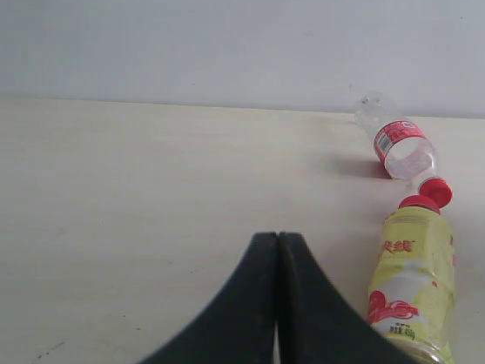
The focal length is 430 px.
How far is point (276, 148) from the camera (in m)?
0.585
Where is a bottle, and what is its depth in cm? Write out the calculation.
Location: (411, 292)
Edge pixels: (369, 287), (453, 286)
Span in pixels = sqrt((453 - 369)^2 + (287 - 286)^2) = 84 px
Real span ≈ 6.2 cm
Depth = focal length * real span / span in pixels = 430 * 6.2 / 84 = 31.7 cm
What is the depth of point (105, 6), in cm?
59.1
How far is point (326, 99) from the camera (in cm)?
71.0
